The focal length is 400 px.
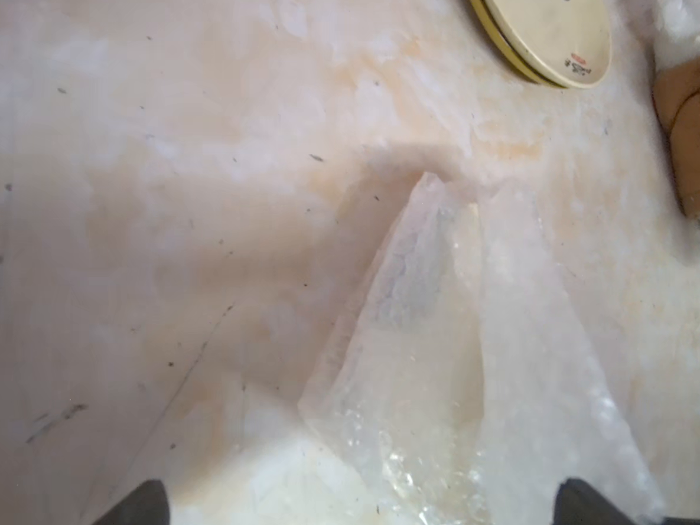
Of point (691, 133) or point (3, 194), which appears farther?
point (691, 133)

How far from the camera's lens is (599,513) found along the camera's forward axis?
3.10 inches

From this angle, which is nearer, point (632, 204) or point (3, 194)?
point (3, 194)

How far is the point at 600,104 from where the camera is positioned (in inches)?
13.33

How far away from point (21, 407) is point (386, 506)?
13.5 centimetres

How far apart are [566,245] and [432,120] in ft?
0.43

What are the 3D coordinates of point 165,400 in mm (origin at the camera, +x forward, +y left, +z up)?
(133, 62, -43)

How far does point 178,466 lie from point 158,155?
102 mm

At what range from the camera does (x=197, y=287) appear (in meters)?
0.14

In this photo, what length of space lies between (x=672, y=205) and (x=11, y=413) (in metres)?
0.50

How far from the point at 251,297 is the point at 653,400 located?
318mm

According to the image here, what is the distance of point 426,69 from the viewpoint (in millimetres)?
231

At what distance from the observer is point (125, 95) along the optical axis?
0.14m

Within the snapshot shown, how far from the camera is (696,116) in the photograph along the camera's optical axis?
1.163 ft

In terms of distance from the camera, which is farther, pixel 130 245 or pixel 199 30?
pixel 199 30

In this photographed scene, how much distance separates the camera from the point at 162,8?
0.16 metres

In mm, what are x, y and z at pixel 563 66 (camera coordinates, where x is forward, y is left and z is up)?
(284, -151, 130)

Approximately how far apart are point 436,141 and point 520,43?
8.3 cm

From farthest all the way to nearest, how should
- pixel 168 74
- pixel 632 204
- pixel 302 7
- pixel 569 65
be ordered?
pixel 632 204 > pixel 569 65 > pixel 302 7 > pixel 168 74

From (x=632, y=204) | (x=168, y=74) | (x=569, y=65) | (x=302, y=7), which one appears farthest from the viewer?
(x=632, y=204)

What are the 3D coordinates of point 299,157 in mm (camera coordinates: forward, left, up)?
(177, 22, 43)

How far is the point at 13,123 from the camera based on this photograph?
0.13m

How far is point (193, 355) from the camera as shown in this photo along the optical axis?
14.0 centimetres
